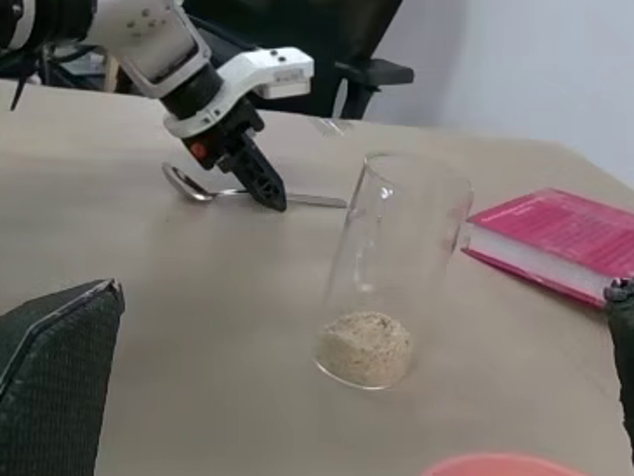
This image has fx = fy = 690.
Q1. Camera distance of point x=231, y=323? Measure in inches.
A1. 16.7 inches

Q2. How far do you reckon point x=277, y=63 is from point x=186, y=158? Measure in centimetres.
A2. 14.0 centimetres

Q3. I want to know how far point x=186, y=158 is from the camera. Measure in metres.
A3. 0.634 metres

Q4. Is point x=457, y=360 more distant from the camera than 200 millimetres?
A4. Yep

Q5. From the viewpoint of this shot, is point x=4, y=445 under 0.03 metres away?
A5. Nope

